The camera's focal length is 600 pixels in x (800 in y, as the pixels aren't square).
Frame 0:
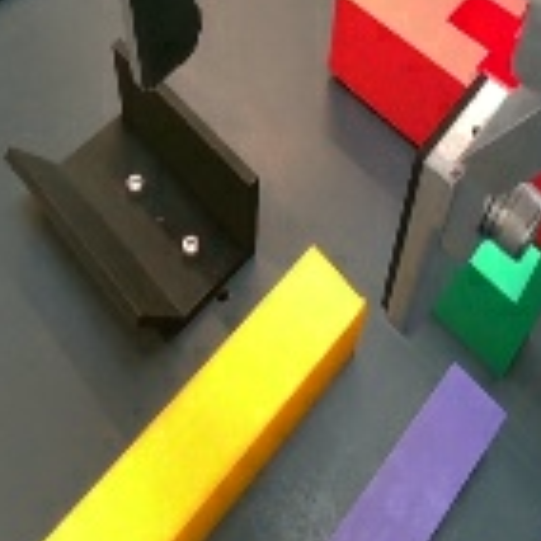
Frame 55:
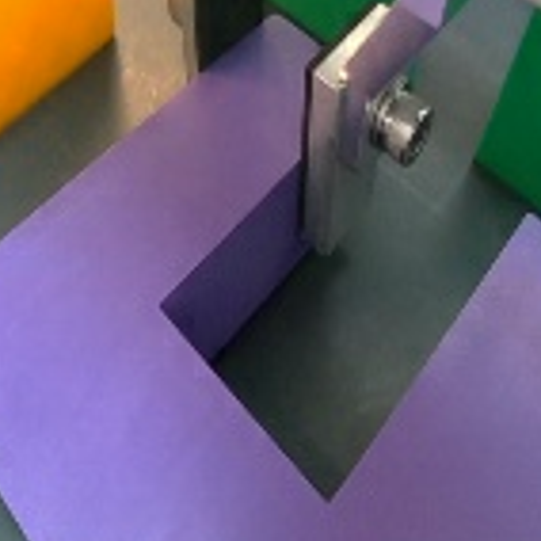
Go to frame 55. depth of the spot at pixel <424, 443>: 10.8 cm
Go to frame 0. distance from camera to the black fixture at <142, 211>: 35.5 cm
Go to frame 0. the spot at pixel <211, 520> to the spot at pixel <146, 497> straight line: 3.6 cm
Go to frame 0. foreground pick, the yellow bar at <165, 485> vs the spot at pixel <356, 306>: the yellow bar at <165, 485>
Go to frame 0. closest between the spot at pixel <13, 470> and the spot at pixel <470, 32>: the spot at pixel <13, 470>
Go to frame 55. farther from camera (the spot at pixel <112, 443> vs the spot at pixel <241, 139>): the spot at pixel <241, 139>
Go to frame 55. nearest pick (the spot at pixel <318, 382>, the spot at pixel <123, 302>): the spot at pixel <123, 302>
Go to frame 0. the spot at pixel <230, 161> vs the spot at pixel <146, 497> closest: the spot at pixel <146, 497>
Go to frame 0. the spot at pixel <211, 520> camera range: 27.0 cm
